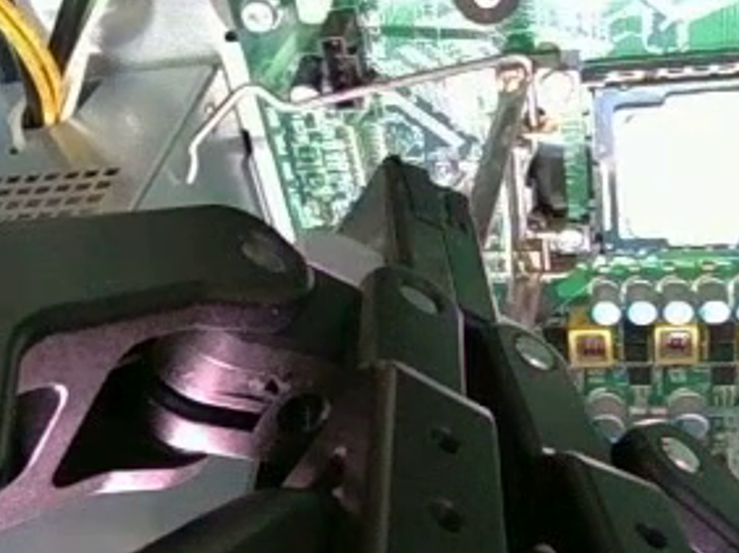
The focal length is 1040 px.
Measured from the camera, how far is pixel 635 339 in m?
0.233

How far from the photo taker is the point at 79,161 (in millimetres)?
197

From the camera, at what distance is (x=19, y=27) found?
179 mm

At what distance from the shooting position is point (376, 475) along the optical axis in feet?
0.282

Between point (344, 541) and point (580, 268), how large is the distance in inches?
5.95

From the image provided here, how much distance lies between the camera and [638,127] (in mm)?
197

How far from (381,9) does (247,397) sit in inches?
4.19

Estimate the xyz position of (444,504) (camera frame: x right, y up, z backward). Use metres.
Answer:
(0.006, -0.019, -0.086)

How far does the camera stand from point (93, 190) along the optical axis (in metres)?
0.187

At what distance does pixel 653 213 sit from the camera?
0.208 meters

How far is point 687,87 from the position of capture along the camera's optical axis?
0.629ft

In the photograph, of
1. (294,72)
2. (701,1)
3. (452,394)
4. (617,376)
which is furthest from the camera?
(617,376)

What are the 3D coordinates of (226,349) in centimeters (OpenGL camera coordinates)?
(-1.5, -0.8, -10.9)

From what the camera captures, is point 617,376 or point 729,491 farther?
point 617,376

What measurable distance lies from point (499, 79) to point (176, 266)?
0.111 metres

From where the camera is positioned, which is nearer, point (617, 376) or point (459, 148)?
point (459, 148)

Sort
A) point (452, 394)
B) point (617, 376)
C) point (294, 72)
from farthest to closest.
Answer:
point (617, 376)
point (294, 72)
point (452, 394)

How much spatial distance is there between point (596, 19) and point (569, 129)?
22mm

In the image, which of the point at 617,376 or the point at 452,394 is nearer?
the point at 452,394

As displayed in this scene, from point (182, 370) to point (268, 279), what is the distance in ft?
0.045

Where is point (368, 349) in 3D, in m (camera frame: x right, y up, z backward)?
(0.000, -0.008, -0.109)

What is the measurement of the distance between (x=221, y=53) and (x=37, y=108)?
0.131ft

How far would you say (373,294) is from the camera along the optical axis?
0.119 metres
